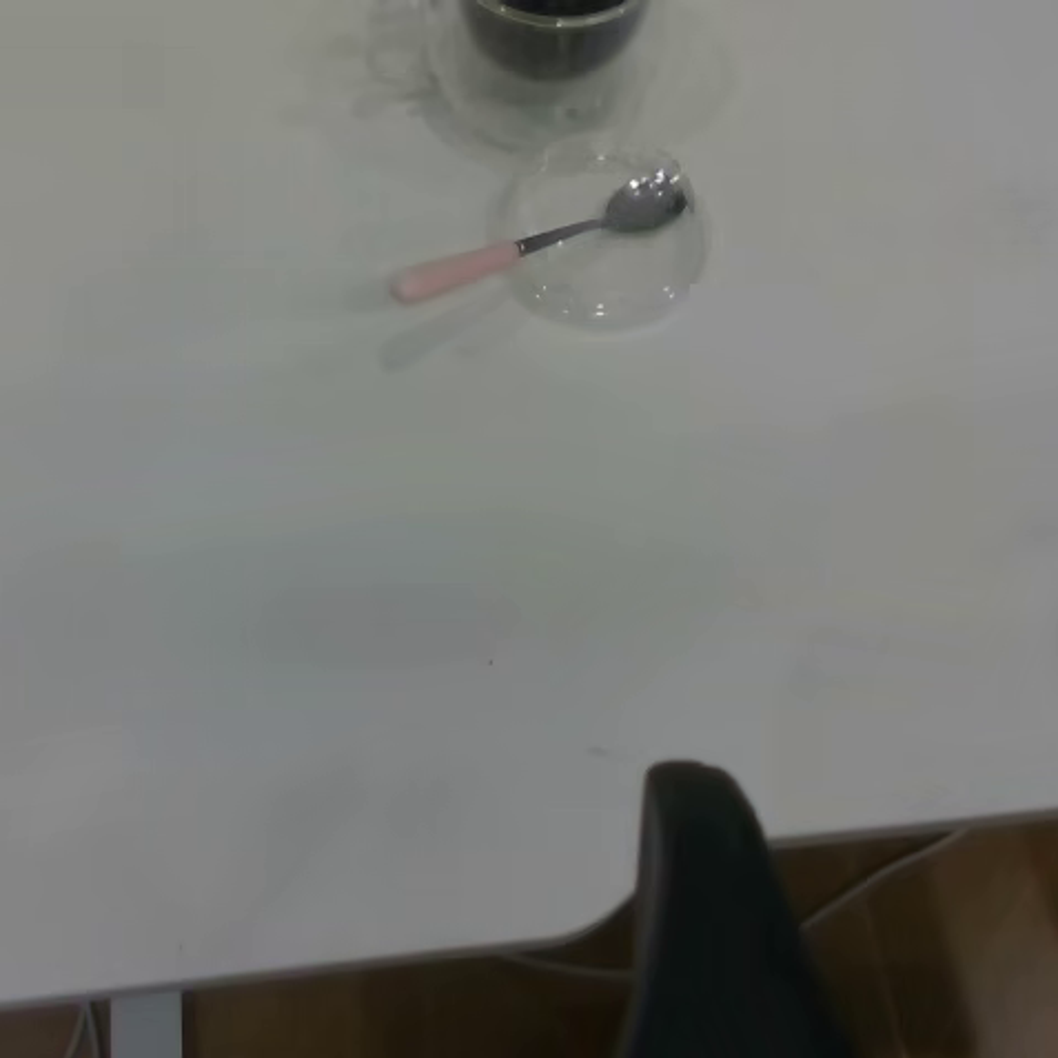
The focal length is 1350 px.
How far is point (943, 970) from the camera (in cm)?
124.2
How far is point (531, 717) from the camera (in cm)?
47.7
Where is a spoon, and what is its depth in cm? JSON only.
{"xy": [650, 200], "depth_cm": 56.2}
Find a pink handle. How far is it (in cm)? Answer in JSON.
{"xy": [442, 276], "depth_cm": 55.2}
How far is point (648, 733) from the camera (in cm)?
47.4
